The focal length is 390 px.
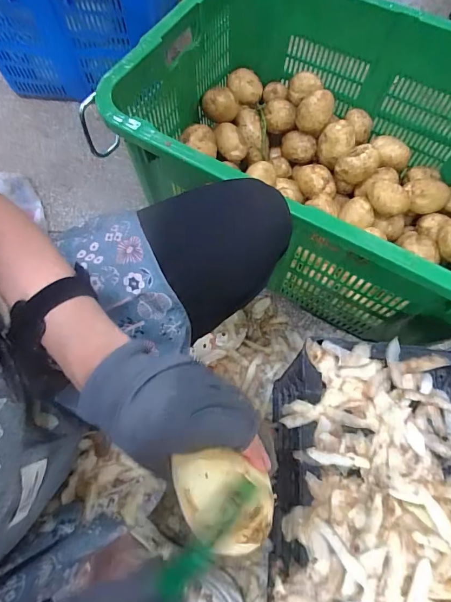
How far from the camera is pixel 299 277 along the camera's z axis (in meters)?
0.669

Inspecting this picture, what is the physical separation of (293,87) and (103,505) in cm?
83.0

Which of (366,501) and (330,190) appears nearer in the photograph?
(366,501)

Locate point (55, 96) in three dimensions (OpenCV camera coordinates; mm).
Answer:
(-455, -554, 995)

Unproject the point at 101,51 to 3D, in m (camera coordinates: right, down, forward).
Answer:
(-0.292, -0.590, 0.861)

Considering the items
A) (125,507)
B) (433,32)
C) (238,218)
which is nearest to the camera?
(238,218)

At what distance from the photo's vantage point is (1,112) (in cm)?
100.0

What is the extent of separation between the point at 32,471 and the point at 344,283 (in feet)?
1.504

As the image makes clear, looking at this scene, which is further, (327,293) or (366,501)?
(327,293)

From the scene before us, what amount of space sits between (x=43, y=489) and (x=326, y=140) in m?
0.753

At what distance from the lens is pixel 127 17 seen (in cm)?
78.3

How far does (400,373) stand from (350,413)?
77 mm

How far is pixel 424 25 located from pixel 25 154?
917mm

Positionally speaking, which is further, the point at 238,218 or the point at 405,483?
the point at 405,483

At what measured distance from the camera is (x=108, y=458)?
1.586 ft

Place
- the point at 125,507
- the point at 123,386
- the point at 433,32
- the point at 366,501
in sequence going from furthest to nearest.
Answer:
the point at 433,32, the point at 125,507, the point at 366,501, the point at 123,386

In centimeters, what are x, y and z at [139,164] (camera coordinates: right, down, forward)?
(-14.4, -23.2, 63.5)

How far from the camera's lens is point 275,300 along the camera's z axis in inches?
32.22

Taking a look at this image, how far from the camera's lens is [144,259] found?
15.09 inches

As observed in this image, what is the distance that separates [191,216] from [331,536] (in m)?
0.346

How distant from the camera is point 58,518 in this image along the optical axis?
16.43 inches

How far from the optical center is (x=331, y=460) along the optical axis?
0.451m

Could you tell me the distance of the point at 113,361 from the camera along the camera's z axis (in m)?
0.284
